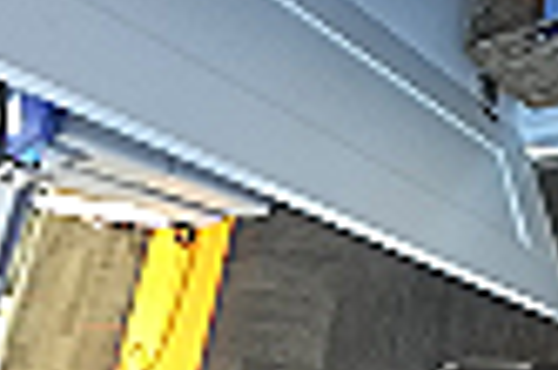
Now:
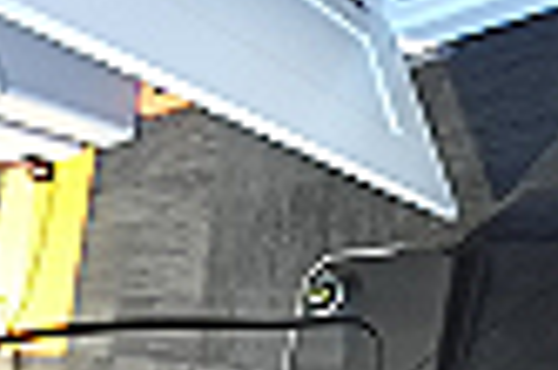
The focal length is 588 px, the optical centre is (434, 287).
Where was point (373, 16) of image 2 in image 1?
[507, 131]
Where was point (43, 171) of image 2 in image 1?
[186, 234]
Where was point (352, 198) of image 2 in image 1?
[473, 292]
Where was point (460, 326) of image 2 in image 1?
out of view
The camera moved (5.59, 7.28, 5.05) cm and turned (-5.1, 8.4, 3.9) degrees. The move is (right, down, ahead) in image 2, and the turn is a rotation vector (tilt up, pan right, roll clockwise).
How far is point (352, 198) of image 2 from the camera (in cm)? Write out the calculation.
In image 1: (473, 292)
Lens distortion: small
Without the rotation = (473, 292) rotated by (5.1, -8.4, -3.9) degrees = (385, 240)
Parallax in y = 240 - 198 = 42 px
Pixels from centre = 240 - 287 = -47 px
Depth = (focal length * move down - pixels from centre * move ahead) / parallax = (588 * 7.28 - (-47) * 5.05) / 42 = (4280.64 - (-237.35)) / 42 = 4517.99 / 42 = 107.6 cm
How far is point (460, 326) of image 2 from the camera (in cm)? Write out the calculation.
In image 1: out of view, so can't triangulate
Depth by eye: about 65.4 cm
